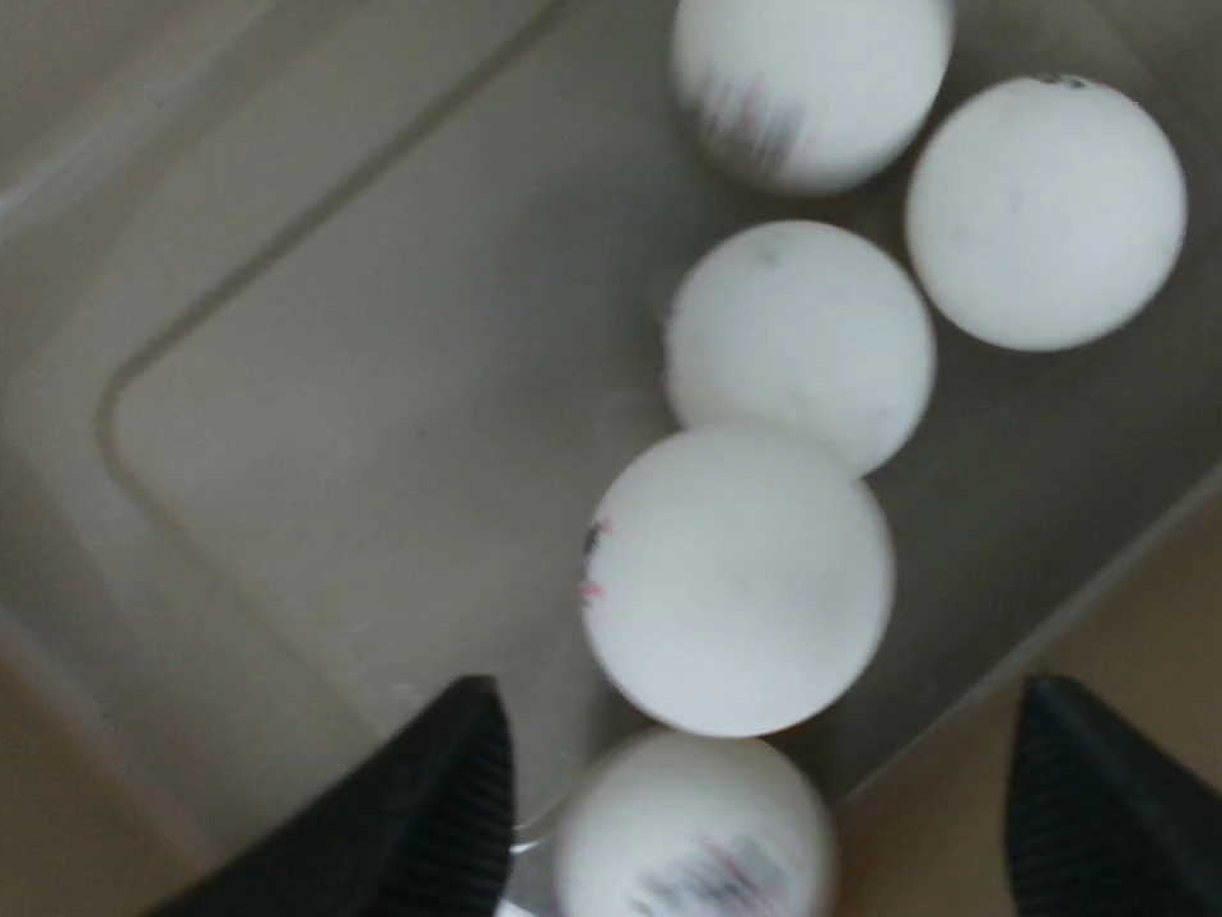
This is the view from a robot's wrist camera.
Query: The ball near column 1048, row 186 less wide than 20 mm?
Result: no
